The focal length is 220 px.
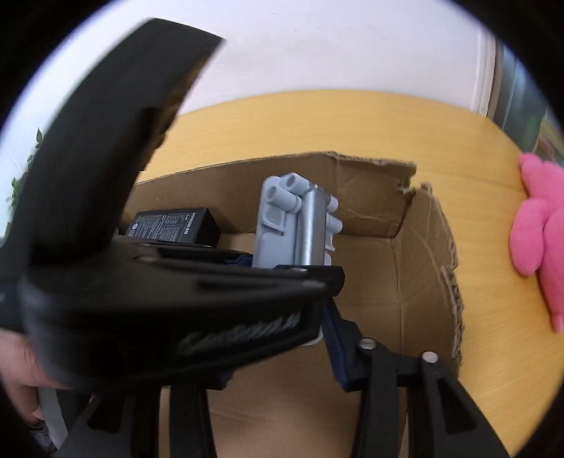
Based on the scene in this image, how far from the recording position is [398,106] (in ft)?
1.301

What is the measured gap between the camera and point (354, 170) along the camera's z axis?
0.161 m

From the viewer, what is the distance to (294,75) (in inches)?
18.88

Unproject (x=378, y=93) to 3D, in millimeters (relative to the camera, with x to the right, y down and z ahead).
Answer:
(266, -421, 456)

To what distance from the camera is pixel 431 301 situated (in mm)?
118

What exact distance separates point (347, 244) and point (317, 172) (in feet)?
0.246

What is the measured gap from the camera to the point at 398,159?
27.4 cm

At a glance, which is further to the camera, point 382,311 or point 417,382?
point 382,311

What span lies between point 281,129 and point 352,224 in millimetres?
275

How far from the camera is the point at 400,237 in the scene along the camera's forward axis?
0.616 feet

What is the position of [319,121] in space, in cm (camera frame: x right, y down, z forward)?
(7.1, -24.0, 37.2)

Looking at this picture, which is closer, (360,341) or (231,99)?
(360,341)

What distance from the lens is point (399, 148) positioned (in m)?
0.289

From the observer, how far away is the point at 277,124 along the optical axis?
39.0 cm

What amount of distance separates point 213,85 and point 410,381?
76.3cm

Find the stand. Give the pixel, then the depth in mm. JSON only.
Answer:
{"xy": [296, 221], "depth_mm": 137}

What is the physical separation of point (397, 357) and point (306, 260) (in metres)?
0.071
